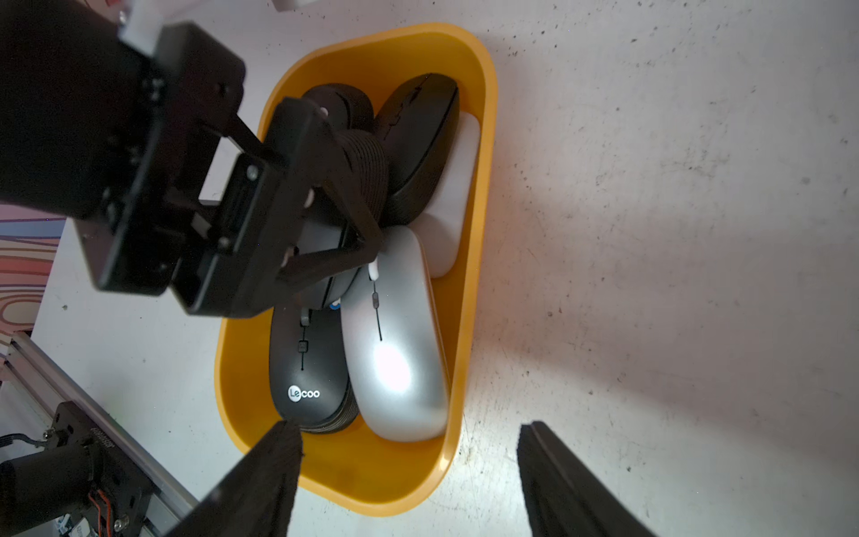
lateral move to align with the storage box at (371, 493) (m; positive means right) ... -0.024
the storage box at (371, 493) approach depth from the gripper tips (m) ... 0.029
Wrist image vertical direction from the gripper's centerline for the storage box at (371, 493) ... down
